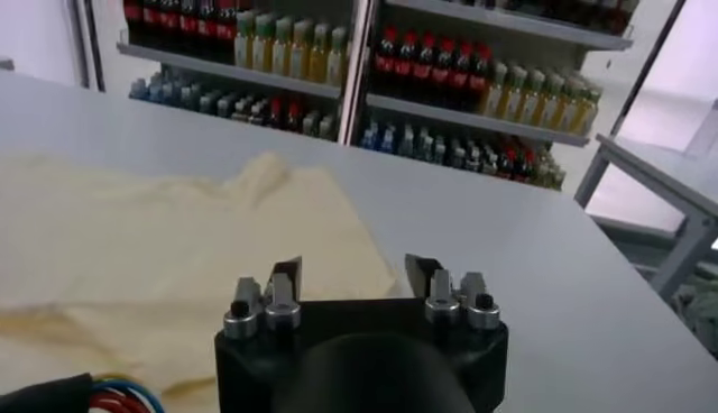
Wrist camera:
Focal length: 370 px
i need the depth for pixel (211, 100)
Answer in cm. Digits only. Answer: 151.5
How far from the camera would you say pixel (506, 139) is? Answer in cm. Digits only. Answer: 167.1
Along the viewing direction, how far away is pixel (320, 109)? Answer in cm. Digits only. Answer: 164.8
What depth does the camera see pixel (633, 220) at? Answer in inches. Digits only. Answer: 92.3
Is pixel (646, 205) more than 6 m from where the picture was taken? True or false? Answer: False.
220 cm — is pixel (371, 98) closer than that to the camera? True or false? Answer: True.
